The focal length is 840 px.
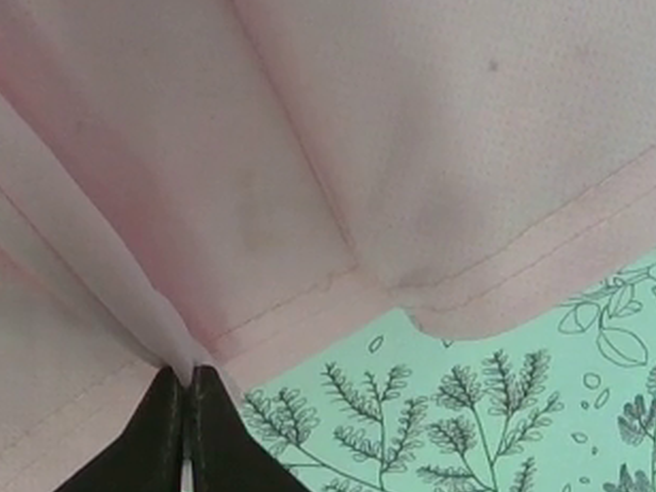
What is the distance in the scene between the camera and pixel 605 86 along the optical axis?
0.500 ft

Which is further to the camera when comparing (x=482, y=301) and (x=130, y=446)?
(x=482, y=301)

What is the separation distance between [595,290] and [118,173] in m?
0.11

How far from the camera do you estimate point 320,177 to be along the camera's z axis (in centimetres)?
15.3

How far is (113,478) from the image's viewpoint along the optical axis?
9.0 cm

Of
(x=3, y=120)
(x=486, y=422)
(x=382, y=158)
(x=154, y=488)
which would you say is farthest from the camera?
(x=486, y=422)

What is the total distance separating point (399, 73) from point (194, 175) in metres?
0.04

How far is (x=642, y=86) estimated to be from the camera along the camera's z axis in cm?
15.5

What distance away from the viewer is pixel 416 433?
207 mm

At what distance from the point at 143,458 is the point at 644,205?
10.7cm

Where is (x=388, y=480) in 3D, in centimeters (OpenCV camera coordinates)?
(1.5, 5.9, 21.5)

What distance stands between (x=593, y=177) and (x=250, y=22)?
0.227 ft

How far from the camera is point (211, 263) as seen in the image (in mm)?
157

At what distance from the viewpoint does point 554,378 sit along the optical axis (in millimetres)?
210

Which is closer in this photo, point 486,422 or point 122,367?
point 122,367

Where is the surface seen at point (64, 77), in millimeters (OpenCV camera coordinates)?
(-41, -27, 128)

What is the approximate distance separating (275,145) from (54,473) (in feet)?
0.28

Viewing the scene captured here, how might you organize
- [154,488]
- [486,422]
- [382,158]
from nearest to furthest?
[154,488] < [382,158] < [486,422]

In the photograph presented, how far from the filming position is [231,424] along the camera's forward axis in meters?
0.11

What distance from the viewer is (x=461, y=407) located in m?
0.21

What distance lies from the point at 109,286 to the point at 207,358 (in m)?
0.03

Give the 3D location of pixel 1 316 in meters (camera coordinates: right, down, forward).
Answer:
(-0.060, 0.013, 0.147)
